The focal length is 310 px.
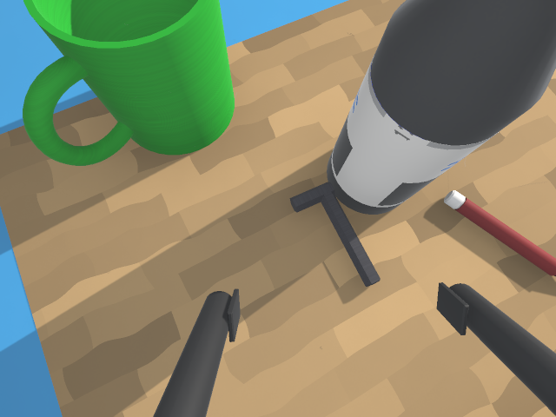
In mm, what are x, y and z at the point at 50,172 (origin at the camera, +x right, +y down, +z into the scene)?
(-137, -22, 187)

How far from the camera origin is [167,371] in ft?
0.52

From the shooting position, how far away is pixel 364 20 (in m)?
0.23

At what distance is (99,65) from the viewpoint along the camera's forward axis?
0.398 feet

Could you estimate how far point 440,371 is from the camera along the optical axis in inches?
6.40

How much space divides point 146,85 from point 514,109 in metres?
0.14

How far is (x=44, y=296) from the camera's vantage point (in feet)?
0.55

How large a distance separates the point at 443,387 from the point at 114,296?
0.18 meters

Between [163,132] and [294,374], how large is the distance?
0.15 metres

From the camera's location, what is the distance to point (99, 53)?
0.12 m

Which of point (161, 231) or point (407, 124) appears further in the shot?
point (161, 231)

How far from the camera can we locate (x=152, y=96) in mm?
140

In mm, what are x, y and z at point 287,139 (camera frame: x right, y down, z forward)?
(6, -45, 199)

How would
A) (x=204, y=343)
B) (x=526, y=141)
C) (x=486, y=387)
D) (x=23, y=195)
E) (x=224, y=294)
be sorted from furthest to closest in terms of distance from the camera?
(x=526, y=141)
(x=23, y=195)
(x=486, y=387)
(x=224, y=294)
(x=204, y=343)

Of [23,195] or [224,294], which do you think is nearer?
[224,294]

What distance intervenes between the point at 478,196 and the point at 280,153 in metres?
0.13

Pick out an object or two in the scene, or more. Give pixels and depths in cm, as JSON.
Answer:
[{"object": "hex key", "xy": [340, 228], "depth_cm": 17.5}, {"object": "bottle", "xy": [440, 94], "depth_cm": 8.9}, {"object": "pen", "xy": [502, 232], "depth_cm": 17.7}, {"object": "mug", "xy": [134, 77], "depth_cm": 12.7}]

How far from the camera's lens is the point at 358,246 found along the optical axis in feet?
0.56
